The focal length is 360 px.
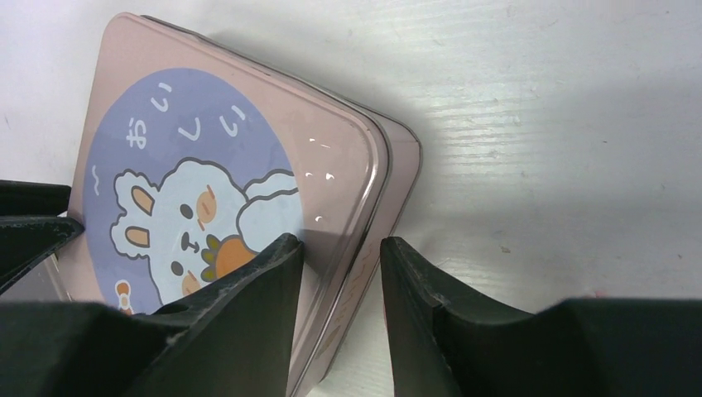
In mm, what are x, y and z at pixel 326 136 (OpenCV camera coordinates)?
(-8, -23, 136)

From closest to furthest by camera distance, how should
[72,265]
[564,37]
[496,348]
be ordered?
[496,348], [564,37], [72,265]

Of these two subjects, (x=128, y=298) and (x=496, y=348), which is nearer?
(x=496, y=348)

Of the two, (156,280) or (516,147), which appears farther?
(156,280)

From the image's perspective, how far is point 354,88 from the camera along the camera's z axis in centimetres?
19.6

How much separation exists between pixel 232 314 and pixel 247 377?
1.2 cm

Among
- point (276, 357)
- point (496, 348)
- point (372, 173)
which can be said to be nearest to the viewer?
point (496, 348)

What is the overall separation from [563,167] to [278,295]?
0.133 m

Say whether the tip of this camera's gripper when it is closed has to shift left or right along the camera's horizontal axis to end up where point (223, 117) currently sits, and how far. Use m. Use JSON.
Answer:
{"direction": "left", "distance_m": 0.053}

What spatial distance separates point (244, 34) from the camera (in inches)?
8.87

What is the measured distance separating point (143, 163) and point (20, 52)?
0.298m

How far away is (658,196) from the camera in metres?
0.142

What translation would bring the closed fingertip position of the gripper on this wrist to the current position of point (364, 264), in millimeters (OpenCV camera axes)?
(10, 12, 15)

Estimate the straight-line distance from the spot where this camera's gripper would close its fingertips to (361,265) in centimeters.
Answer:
1.9

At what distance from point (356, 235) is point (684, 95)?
5.34 inches

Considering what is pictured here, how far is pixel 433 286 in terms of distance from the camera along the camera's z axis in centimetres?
8.8

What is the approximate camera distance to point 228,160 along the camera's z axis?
0.528 feet

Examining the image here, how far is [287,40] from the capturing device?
0.212 meters

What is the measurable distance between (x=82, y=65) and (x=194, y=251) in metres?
0.247

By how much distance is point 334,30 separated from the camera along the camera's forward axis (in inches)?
7.76

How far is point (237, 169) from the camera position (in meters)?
0.160

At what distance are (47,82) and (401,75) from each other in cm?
35.3

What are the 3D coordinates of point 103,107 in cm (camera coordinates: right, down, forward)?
(-14.0, -5.2, 20.2)

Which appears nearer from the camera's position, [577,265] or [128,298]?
[577,265]

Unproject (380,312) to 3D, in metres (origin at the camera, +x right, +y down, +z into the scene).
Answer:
(0.018, 0.066, 0.207)

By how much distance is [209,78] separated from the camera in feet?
0.526

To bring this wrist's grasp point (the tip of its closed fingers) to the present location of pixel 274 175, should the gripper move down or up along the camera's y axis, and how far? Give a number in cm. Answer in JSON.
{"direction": "up", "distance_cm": 2.7}
